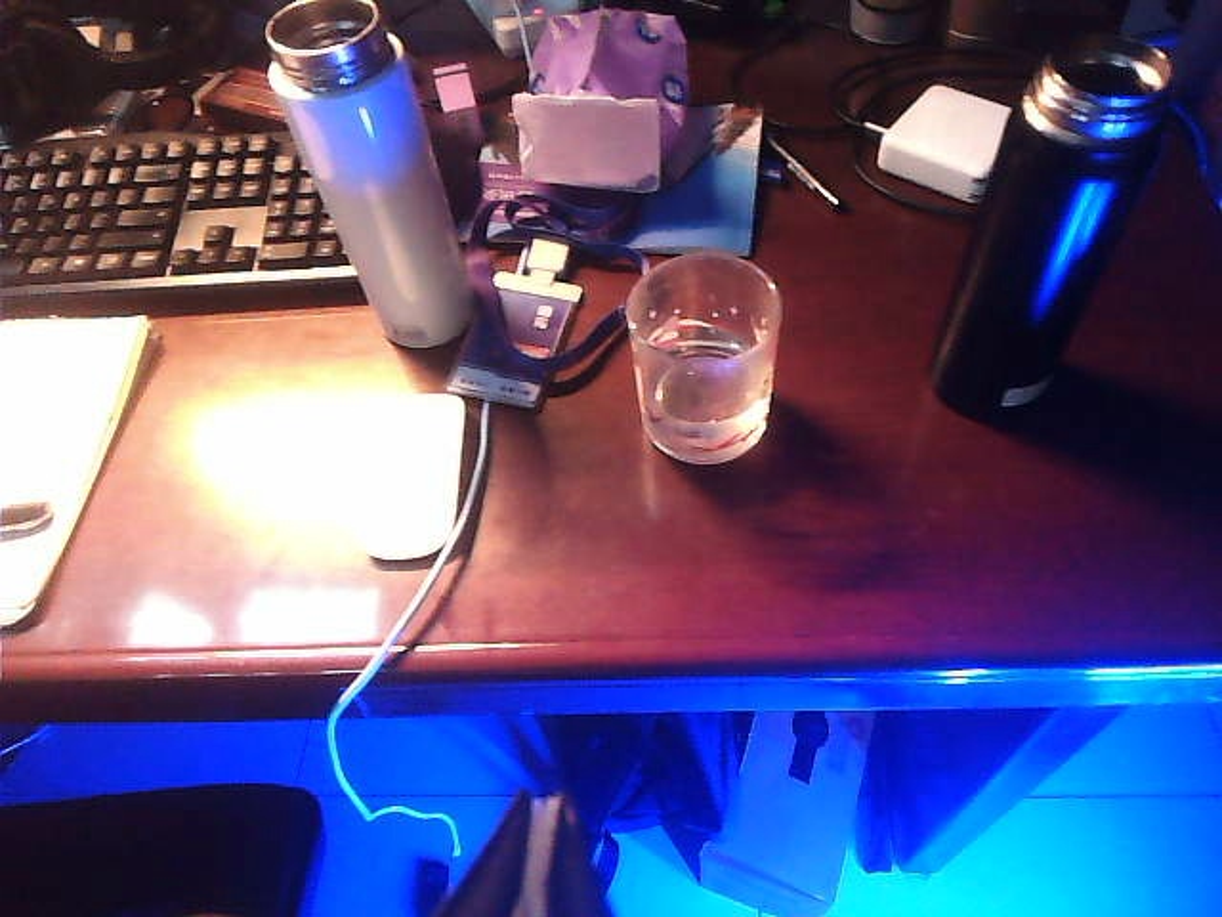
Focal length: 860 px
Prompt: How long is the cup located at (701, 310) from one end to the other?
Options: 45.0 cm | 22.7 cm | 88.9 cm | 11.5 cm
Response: 11.5 cm

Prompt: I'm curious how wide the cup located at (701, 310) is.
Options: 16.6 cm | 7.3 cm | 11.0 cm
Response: 7.3 cm

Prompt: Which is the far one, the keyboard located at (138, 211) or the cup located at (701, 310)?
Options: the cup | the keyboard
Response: the keyboard

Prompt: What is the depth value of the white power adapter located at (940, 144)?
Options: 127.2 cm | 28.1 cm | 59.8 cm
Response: 59.8 cm

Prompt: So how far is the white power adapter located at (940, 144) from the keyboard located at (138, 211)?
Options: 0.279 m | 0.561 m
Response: 0.561 m

